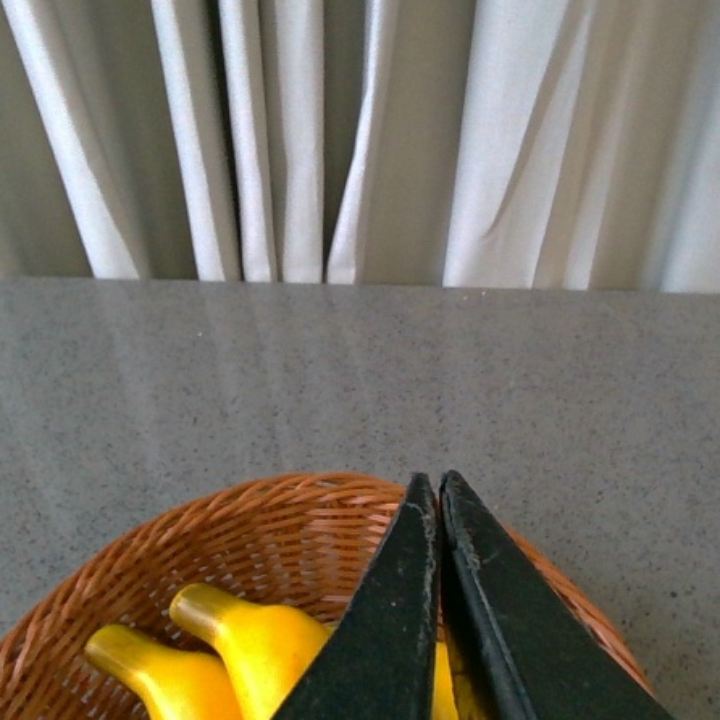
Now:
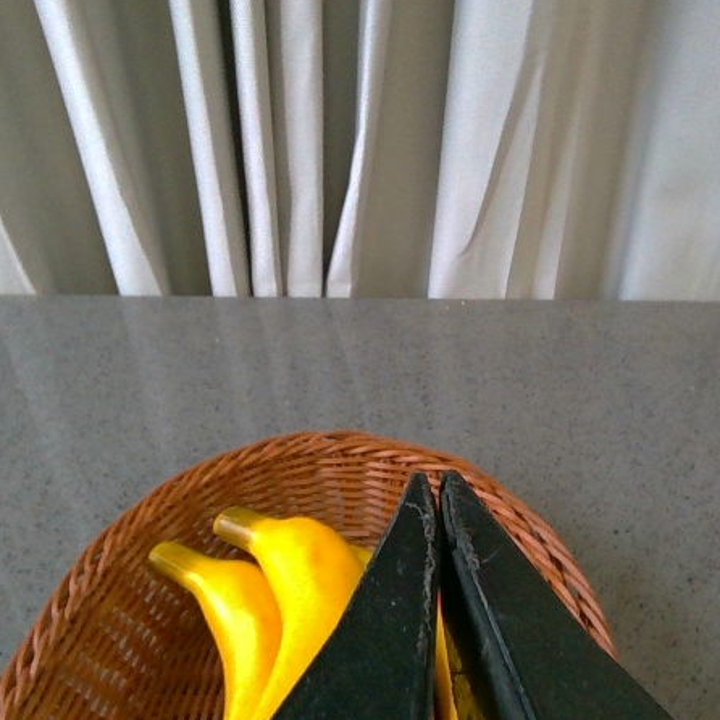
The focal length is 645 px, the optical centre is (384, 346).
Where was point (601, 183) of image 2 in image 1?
[650, 156]
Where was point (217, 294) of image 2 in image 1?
[202, 278]
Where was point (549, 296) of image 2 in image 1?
[583, 286]
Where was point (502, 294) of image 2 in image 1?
[529, 283]
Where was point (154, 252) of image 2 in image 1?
[130, 230]
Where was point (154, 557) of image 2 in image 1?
[92, 649]
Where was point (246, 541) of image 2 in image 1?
[209, 634]
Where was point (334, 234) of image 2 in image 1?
[336, 215]
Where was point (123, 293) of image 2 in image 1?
[97, 274]
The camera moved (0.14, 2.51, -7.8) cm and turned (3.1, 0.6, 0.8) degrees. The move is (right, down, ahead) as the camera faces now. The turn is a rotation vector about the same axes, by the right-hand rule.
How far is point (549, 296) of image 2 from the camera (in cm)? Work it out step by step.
Same point in image 1: (583, 286)
Lens distortion: small
Without the rotation = (583, 286) rotated by (-3.1, -0.6, -0.8) degrees = (574, 318)
Shift in x = 574 - 549 = 25 px
Pixels from centre = 574 - 384 = 190 px
Depth = (focal length × move right - pixels from centre × move ahead) / shift = (645 × 0.14 - 190 × (-7.8)) / 25 = (90.3 - (-1482)) / 25 = 1572.3 / 25 = 62.9 cm
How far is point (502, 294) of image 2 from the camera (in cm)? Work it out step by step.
Same point in image 1: (529, 283)
Lens distortion: small
Without the rotation = (529, 283) rotated by (-3.1, -0.6, -0.8) degrees = (521, 316)
Shift in y = 316 - 294 = 22 px
Pixels from centre = 316 - 346 = -30 px
Depth = (focal length × move down - pixels from centre × move ahead) / shift = (645 × 2.51 - (-30) × (-7.8)) / 22 = (1618.95 - 234) / 22 = 1384.95 / 22 = 63.0 cm
